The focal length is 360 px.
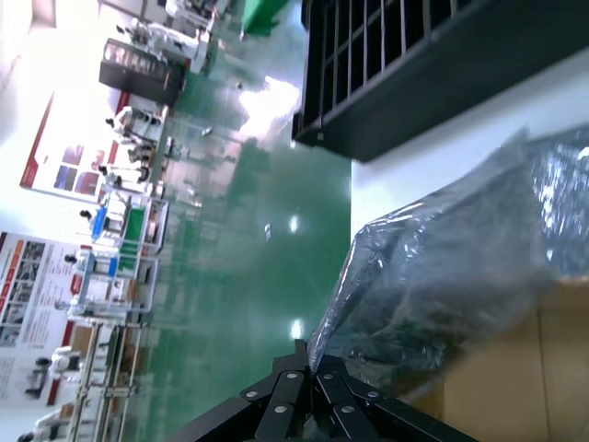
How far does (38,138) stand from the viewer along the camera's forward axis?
6.423 meters

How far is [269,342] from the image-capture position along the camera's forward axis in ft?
8.740

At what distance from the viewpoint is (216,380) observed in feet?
10.878

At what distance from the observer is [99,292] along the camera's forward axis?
5820mm

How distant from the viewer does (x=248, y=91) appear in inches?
171.06

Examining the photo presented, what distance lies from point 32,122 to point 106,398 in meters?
4.951

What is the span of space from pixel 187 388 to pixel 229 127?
316.3 cm

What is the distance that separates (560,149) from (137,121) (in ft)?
15.178

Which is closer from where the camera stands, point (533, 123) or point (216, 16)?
point (533, 123)

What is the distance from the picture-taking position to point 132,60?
6.724 meters

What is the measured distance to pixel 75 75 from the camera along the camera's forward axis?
6.810m

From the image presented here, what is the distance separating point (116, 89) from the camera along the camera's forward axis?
711.1 centimetres

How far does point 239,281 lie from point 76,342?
3.549 m

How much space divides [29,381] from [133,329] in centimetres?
164.5

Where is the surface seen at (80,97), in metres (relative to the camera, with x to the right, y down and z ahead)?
(-4.052, -2.338, 6.848)

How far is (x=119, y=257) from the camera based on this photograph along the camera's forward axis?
5.772 meters

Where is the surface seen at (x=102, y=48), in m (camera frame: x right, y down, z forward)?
(-3.669, -3.309, 6.921)

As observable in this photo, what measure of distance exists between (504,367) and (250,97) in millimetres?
4201

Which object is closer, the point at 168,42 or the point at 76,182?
the point at 168,42

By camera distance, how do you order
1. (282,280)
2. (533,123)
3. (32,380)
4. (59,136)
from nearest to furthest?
1. (533,123)
2. (282,280)
3. (32,380)
4. (59,136)

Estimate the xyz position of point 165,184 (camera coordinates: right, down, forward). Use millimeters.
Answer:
(-2613, -713, 7428)

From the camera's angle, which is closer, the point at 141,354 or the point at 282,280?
the point at 282,280

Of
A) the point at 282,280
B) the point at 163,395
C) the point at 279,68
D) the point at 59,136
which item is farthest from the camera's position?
the point at 59,136
